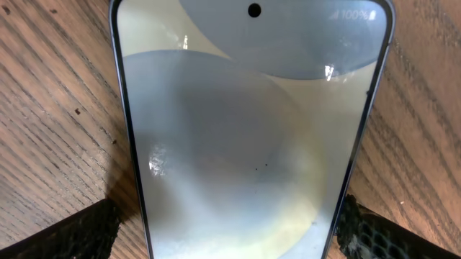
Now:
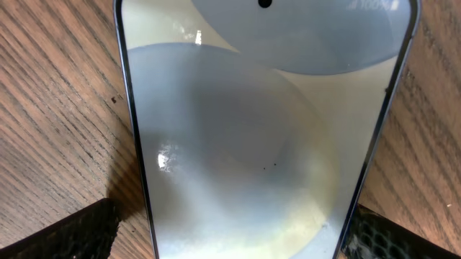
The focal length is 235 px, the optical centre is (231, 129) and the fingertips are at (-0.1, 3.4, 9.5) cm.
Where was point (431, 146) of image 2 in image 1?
[382, 148]
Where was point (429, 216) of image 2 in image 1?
[386, 213]
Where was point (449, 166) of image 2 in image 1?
[399, 166]
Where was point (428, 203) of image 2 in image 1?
[384, 201]
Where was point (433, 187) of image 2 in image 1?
[386, 186]
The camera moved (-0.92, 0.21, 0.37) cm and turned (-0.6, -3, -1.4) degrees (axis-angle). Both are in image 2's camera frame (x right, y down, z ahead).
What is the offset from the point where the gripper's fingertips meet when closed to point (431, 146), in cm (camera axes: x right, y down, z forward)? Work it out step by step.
In image 1: (382, 148)
Lens distortion: small
Corrected for the turn = (382, 148) rotated by (0.6, 3, 1.4) degrees = (399, 150)
Disparity in x = 399 − 431 = -32 px
Pixels from centre = 399 − 231 = 168 px
Depth = (focal length × move right − pixels from centre × move ahead) ÷ disparity = (235 × (-0.92) − 168 × 0.37) ÷ (-32) = (-216.2 − 62.16) ÷ (-32) = -278.36 ÷ (-32) = 8.7 cm
Right of the camera = (x − centre x) × depth ÷ focal length = (431 − 231) × 8.7 ÷ 235 = 7.4 cm
Down from the camera = (y − centre y) × depth ÷ focal length = (146 − 129) × 8.7 ÷ 235 = 0.6 cm
Offset = (right, down, depth) − fingertips = (7.4, 0.6, 8.7) − (-0.1, 3.4, 9.5) = (7.5, -2.8, -0.8) cm
Between the fingers? no
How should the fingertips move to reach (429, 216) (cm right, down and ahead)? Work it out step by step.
In image 1: (386, 213)
Lens distortion: small
Corrected for the turn = (386, 213) rotated by (0.6, 3, 1.4) degrees = (401, 217)
Disparity in x = 401 − 429 = -28 px
Pixels from centre = 401 − 231 = 170 px
Depth = (focal length × move right − pixels from centre × move ahead) ÷ disparity = (235 × (-0.92) − 170 × 0.37) ÷ (-28) = (-216.2 − 62.9) ÷ (-28) = -279.1 ÷ (-28) = 10.0 cm
Right of the camera ≈ 8.5 cm
Down from the camera ≈ 3.8 cm
Offset = (right, down, depth) − fingertips = (8.5, 3.8, 10.0) − (-0.1, 3.4, 9.5) = (8.6, 0.4, 0.5) cm
Between the fingers? no
